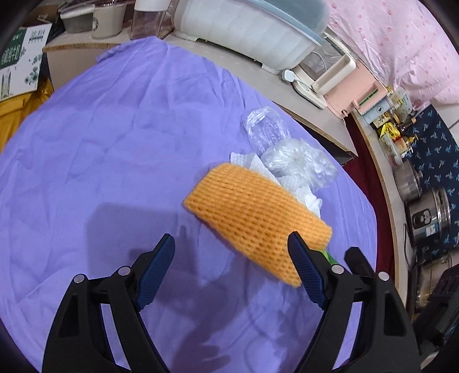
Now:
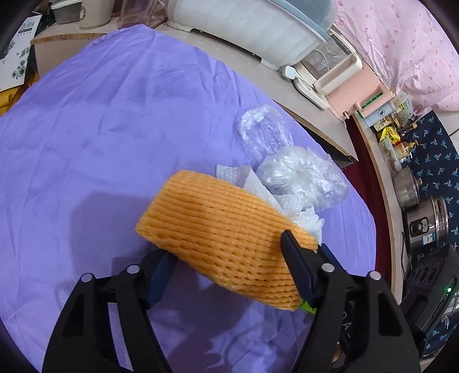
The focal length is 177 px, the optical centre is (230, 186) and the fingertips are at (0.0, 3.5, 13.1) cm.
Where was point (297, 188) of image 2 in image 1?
[293, 171]
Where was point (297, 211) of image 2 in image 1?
[295, 188]
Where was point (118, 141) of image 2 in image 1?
[148, 135]
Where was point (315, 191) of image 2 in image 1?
[309, 173]
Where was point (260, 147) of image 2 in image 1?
[263, 141]
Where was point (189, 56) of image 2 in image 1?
[199, 66]
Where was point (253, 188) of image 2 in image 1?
[257, 170]
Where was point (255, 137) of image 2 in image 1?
[258, 133]
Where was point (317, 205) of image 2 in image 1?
[312, 185]
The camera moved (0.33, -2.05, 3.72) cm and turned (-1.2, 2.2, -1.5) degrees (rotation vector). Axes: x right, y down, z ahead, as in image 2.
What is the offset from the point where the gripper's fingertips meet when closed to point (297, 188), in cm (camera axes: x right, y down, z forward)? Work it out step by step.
Match in image 1: (293, 171)
Lens distortion: small
Corrected for the turn = (293, 171) rotated by (1.2, -2.2, 1.5) degrees = (286, 169)
Shift in y = 169 - 188 = -19 px
Pixels from centre = 169 - 186 = -17 px
Depth = (focal length × move down - pixels from centre × move ahead) / shift = (177 × (-2.05) - (-17) × 3.72) / (-19) = (-362.85 - (-63.24)) / (-19) = -299.61 / (-19) = 15.8 cm
Right of the camera ≈ 6.3 cm
Down from the camera ≈ 0.2 cm
From the fingertips = (right, down, depth) - fingertips = (6.3, 0.2, 15.8) - (0.0, 3.5, 13.1) = (6.3, -3.3, 2.7) cm
Would the fingertips close on that exact spot? no
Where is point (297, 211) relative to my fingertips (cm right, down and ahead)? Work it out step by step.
Match in image 1: (295, 188)
Lens distortion: small
Corrected for the turn = (295, 188) rotated by (1.2, -2.2, 1.5) degrees = (287, 186)
Shift in y = 186 - 211 = -25 px
Pixels from centre = 186 - 186 = 0 px
Depth = (focal length × move down - pixels from centre × move ahead) / shift = (177 × (-2.05) - 0 × 3.72) / (-25) = (-362.85 - 0) / (-25) = -362.85 / (-25) = 14.5 cm
Right of the camera ≈ 5.9 cm
Down from the camera ≈ 2.2 cm
From the fingertips = (right, down, depth) - fingertips = (5.9, 2.2, 14.5) - (0.0, 3.5, 13.1) = (5.9, -1.3, 1.4) cm
Would the fingertips close on that exact spot? no
